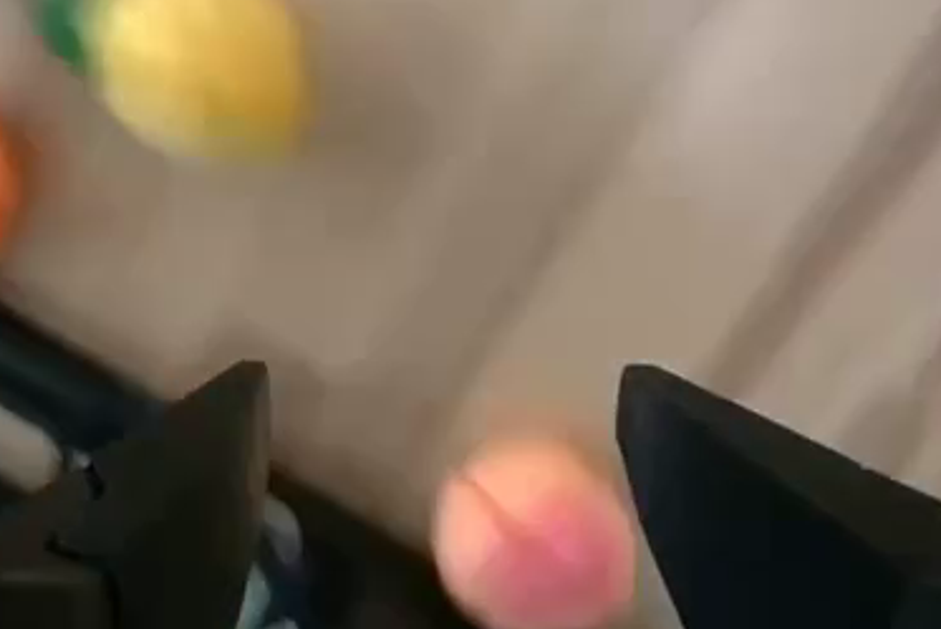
L/R of the pink ball located at (531,541) w.r.t. gripper = Right.
Up or down in image to aim the fingers at the yellow lemon located at (195,46) = Up.
fingertips to the pink ball located at (531,541) along approach axis = 0.086 m.
